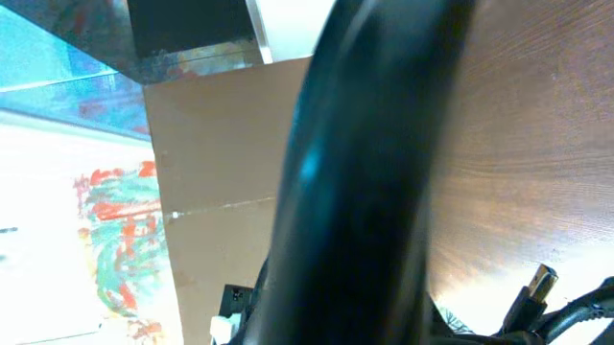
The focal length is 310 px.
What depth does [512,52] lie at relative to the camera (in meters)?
0.456

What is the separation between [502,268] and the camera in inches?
22.83

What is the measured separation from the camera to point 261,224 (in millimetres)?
940

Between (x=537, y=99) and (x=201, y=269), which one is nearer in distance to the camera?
(x=537, y=99)

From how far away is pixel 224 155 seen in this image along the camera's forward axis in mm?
941

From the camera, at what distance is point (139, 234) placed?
7.876ft

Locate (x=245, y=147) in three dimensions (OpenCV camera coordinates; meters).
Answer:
(-0.180, -0.073, 0.944)

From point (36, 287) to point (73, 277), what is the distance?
269mm

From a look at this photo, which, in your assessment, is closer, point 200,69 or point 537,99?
point 537,99

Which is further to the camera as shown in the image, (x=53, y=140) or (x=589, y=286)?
(x=53, y=140)

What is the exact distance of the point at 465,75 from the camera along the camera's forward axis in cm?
58.1

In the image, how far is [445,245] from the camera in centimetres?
80.8

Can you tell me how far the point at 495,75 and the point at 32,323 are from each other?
3.254 metres

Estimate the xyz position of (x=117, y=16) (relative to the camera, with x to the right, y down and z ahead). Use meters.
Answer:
(-0.528, -0.435, 0.869)

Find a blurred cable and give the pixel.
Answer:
(365,172)

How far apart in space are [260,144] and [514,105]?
25.87 inches

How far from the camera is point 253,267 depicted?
36.93 inches

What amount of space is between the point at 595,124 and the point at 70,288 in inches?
120.39
